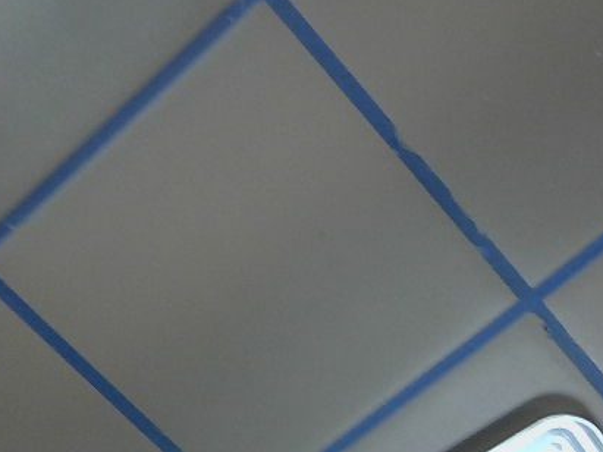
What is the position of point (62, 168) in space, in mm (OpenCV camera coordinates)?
(-138, -33, 412)

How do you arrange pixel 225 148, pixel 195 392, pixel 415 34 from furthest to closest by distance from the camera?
pixel 195 392
pixel 225 148
pixel 415 34

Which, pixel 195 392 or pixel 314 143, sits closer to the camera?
pixel 314 143

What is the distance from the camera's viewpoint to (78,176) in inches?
16.23

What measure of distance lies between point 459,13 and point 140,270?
0.781 feet

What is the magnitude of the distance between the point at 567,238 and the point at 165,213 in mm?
238

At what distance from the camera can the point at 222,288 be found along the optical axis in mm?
418

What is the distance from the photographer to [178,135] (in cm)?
40.0

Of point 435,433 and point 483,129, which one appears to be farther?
point 435,433

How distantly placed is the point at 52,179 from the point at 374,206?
0.189 m

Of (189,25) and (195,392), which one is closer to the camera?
(189,25)

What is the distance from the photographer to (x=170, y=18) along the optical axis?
38.6cm

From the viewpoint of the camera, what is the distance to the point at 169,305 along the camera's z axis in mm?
424

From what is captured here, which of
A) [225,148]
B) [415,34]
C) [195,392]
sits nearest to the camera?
[415,34]

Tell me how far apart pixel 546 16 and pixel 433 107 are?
7.7 cm

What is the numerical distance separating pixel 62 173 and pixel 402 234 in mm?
202

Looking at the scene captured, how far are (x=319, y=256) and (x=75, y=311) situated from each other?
6.12 inches

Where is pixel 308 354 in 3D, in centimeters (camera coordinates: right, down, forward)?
(0.5, 8.0, 42.1)

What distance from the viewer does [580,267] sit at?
15.34 inches

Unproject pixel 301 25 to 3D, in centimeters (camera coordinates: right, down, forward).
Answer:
(0.0, -10.9, 37.8)

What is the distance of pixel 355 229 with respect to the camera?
15.75 inches

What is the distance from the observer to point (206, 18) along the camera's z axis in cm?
38.4

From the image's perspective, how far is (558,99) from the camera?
1.215 ft
